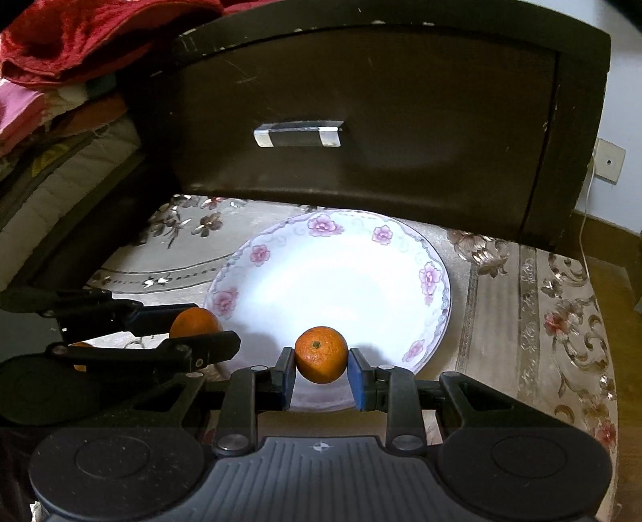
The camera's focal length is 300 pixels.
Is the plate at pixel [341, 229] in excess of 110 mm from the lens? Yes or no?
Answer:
Yes.
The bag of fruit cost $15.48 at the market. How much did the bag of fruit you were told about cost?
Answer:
$15.48
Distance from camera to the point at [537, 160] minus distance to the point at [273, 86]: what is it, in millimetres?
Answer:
-47 mm.
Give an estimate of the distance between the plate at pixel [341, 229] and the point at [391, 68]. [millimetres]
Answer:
149 mm.
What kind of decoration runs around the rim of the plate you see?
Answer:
Pink flowers
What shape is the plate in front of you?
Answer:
Round
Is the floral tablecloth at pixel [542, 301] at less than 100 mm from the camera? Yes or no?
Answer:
No.
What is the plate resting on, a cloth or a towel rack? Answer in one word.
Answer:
Cloth
